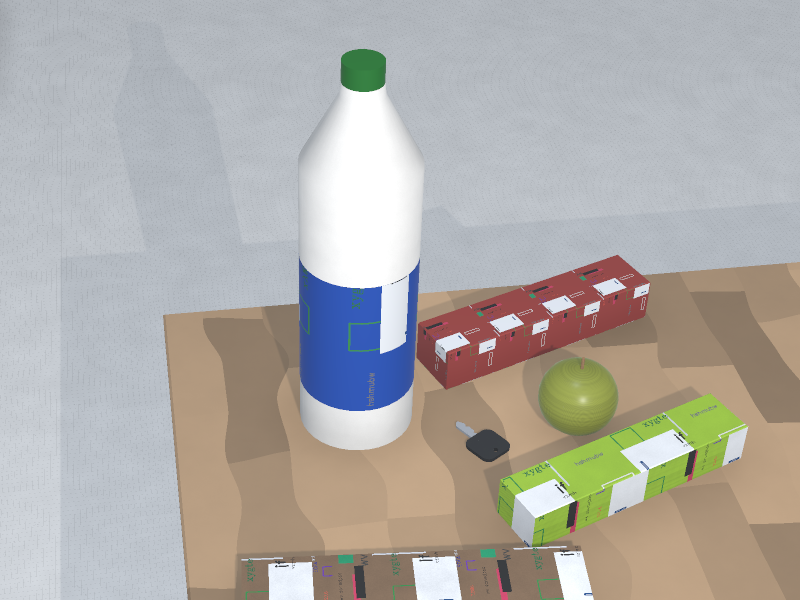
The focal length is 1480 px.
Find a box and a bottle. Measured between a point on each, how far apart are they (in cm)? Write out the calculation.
Box: at (620, 470), depth ≈ 107.5 cm
Bottle: at (359, 263), depth ≈ 102.5 cm
Difference across the image ≈ 24.0 cm
Depth difference = 107.5 - 102.5 = 5.0 cm
Distance = sqrt(difference across the image^2 + depth difference^2) = sqrt(24.0^2 + 5.0^2) = 24.5 cm
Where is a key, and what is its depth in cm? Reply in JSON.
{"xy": [484, 443], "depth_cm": 113.9}
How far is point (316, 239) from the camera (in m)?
1.027
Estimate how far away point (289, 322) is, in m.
1.254
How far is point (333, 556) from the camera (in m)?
1.025
